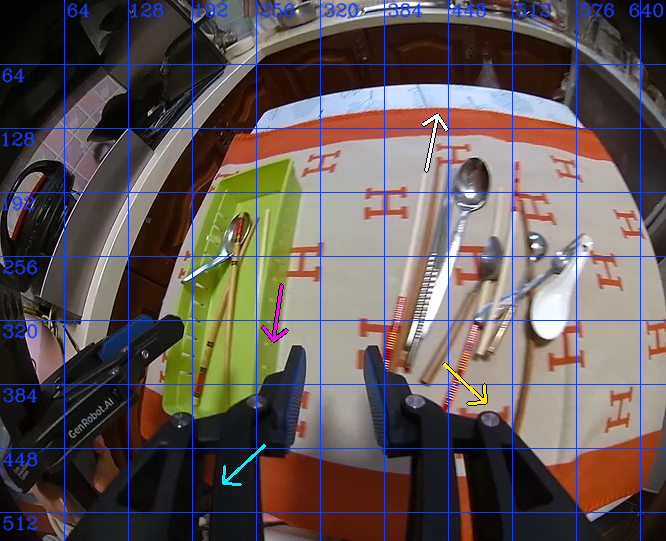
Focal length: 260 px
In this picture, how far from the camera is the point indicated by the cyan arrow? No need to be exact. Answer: Depth: 4 centimetres.
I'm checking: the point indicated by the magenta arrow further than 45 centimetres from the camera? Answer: No.
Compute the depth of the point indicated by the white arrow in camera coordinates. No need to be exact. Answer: Close to 29 centimetres.
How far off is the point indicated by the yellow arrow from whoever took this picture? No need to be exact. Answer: It's 16 centimetres away.
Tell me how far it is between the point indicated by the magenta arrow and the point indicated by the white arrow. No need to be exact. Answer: ~38 centimetres
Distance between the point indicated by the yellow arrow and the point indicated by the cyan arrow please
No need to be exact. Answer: Approximately 20 centimetres.
